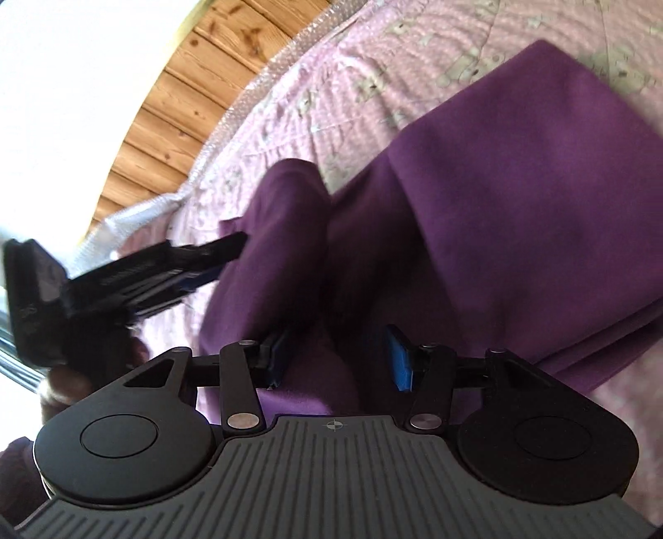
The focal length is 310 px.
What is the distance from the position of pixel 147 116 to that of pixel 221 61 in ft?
0.588

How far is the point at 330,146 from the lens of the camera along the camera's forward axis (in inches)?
12.74

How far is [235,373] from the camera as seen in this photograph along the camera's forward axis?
0.258ft

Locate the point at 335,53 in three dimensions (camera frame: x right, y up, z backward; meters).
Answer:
(-0.003, 0.335, -0.395)

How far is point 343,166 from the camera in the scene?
29.1 centimetres

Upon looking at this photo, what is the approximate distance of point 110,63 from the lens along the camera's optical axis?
13.40 inches

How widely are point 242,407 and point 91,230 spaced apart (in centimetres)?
86.1

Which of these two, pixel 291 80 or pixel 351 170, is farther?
pixel 291 80

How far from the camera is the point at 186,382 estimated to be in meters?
0.073

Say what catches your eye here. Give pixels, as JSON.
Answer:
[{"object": "garment", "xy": [517, 199]}]

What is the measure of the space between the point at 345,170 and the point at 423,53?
0.178 metres

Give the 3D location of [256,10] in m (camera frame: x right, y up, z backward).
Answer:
(-0.127, 0.403, -0.342)

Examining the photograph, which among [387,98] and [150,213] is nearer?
[387,98]

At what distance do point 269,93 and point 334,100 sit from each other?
0.169 m

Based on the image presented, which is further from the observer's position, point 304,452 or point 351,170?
point 351,170

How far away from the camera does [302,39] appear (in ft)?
1.297

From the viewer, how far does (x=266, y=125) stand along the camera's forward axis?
18.25 inches

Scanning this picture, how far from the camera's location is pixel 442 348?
0.093 m
